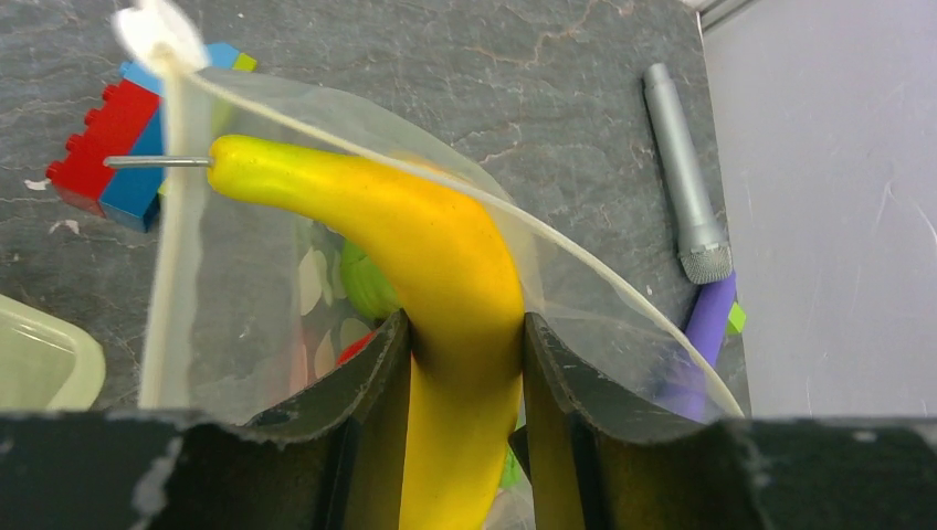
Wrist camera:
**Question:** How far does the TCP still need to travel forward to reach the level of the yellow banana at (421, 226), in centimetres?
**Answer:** roughly 1.4 cm

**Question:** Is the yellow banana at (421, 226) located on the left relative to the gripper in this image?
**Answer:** yes

